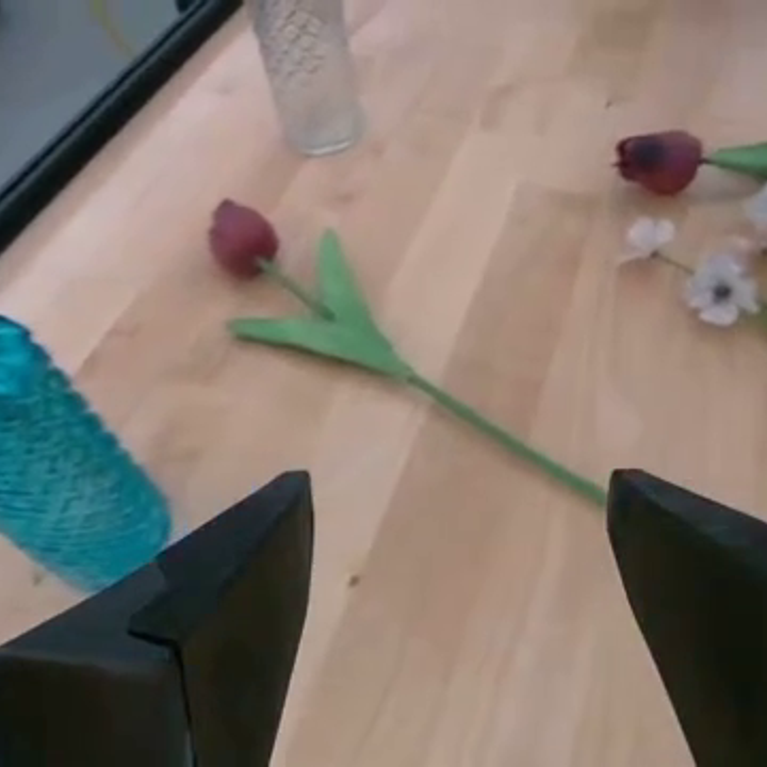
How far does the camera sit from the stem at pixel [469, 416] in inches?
12.4
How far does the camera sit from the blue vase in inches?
8.7
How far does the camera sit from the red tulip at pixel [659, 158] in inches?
14.5
